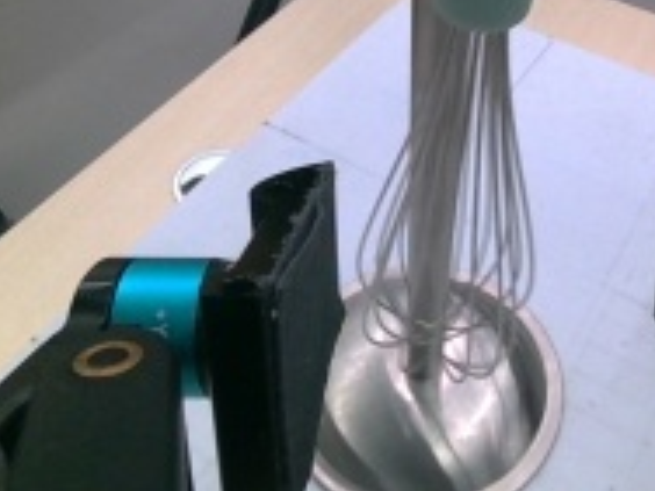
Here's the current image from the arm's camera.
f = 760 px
Q1. Give me the range from the camera to the point at [263, 15]. [m]
A1. 1.42 m

Q2. Which is closer: the whisk located at [451, 217], the point at [29, 53]?
A2. the whisk located at [451, 217]

Q3. Depth estimate for the point at [144, 99], please. [m]
A3. 1.48 m

Q4. How far is the whisk located at [451, 217] located from the point at [182, 235] (m)?
A4. 0.24 m

Q5. Less than 0.9 m between the lens and the point at [196, 8]?
A5. nope

Q6. Can you tell me which is farther away, the point at [186, 5] or the point at [182, 235]?
A6. the point at [186, 5]

Q7. How distant is the point at [186, 5] from the point at [196, 8] (m)?
A7. 0.03 m

